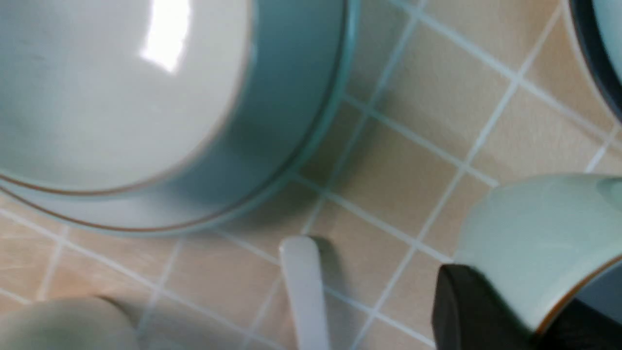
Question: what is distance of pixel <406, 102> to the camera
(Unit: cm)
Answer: 17.3 centimetres

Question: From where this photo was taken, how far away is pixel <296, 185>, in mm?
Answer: 185 millimetres

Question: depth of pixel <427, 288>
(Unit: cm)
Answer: 19.9 centimetres

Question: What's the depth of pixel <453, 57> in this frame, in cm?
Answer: 16.7 centimetres

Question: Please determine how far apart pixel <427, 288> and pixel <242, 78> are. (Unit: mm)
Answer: 121 millimetres

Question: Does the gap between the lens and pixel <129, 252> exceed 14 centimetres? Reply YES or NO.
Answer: YES

